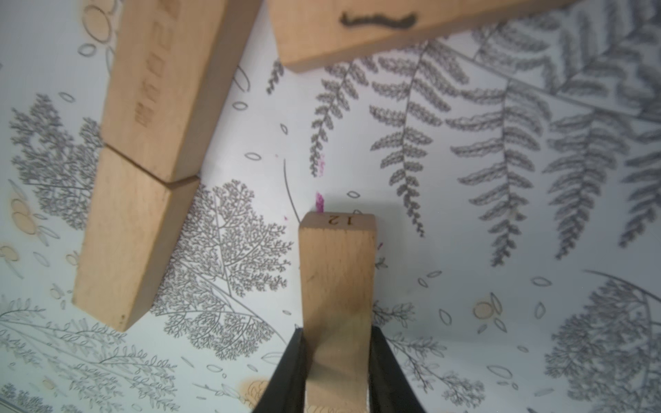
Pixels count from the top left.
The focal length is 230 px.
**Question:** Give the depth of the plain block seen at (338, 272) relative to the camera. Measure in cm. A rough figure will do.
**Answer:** 8

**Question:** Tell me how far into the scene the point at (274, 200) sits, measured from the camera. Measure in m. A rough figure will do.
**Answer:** 0.09

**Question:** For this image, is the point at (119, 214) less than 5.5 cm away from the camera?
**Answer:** No.

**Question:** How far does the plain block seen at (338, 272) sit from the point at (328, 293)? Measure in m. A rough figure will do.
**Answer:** 0.01

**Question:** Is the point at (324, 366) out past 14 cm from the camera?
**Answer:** No.

